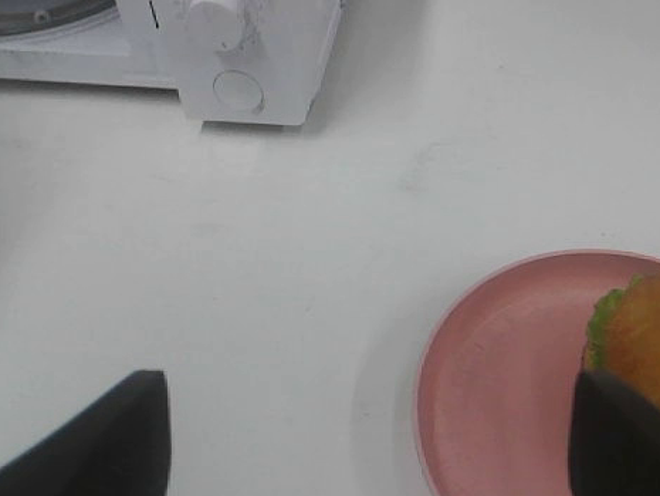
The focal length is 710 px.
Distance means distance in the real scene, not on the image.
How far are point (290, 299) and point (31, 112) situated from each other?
0.293 m

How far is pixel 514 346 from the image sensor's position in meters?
0.395

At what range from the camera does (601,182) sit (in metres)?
0.487

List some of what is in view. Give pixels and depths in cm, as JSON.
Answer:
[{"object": "pink plate", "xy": [500, 391], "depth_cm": 37.8}]

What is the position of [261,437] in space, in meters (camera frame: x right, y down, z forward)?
(-0.036, 0.101, 0.384)

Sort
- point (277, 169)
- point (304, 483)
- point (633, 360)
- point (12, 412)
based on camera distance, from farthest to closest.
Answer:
point (277, 169) > point (12, 412) > point (304, 483) > point (633, 360)

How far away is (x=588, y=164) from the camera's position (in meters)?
0.500

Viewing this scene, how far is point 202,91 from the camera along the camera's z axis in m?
0.522

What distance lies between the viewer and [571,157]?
507mm

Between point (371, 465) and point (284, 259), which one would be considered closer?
point (371, 465)

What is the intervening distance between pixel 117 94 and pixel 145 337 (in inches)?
9.81

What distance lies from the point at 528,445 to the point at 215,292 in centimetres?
20.9

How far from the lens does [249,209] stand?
1.631 ft

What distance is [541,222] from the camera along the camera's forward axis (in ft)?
1.531

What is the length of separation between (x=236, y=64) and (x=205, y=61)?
2.2 cm

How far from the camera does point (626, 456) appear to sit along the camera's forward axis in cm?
9.8

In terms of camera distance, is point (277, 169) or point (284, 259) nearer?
point (284, 259)

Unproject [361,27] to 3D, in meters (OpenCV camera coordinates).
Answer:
(0.028, -0.198, 0.635)
